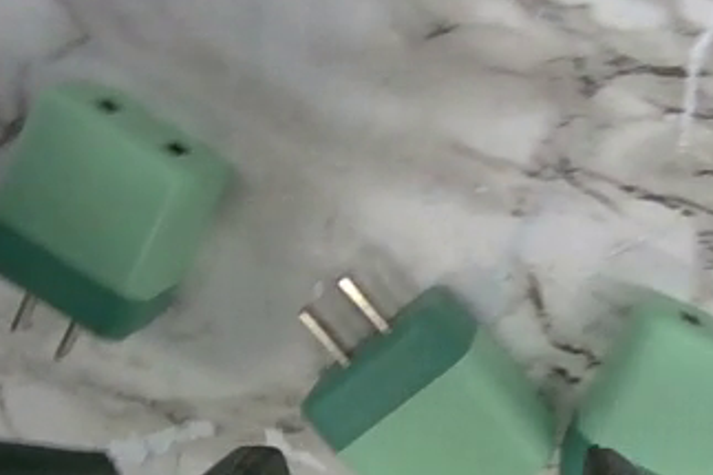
What does the green plug near x=98, y=215 measure across, in m? Use a full sentence.
Answer:
The green plug near x=98, y=215 has a width of 0.042 m.
Report the point-to-point distance between the green plug near x=98, y=215 and the teal plug near x=696, y=398. Give it in m. Use a full sentence.
Answer:
A string stretched from the green plug near x=98, y=215 to the teal plug near x=696, y=398 would measure 0.135 m.
what is distance of the teal plug near x=696, y=398 to the camera
Give it in m. Use a full sentence.
Answer:
Measured from the camera, the teal plug near x=696, y=398 is 0.204 m away.
Depth to the green plug near x=98, y=215, please. Give it in m. Use a full sentence.
Answer:
The distance from the camera to the green plug near x=98, y=215 is 0.207 m.
